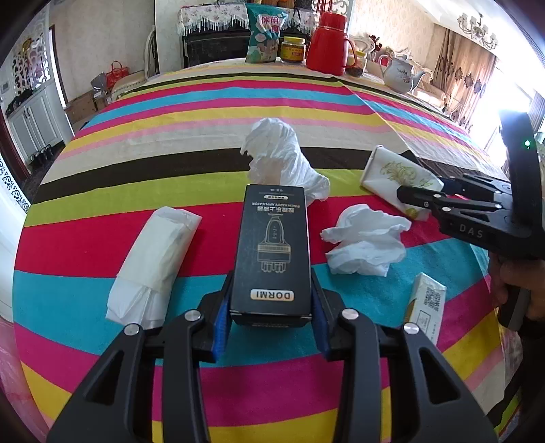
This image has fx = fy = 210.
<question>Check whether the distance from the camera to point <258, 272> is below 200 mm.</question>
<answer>yes</answer>
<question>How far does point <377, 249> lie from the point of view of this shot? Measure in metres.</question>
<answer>0.13 m</answer>
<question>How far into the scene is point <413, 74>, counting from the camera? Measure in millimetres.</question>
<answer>521 mm</answer>
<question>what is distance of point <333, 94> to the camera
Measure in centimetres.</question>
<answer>40 cm</answer>
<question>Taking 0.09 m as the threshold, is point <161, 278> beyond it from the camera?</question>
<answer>yes</answer>
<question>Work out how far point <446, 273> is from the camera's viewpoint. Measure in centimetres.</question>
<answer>15 cm</answer>
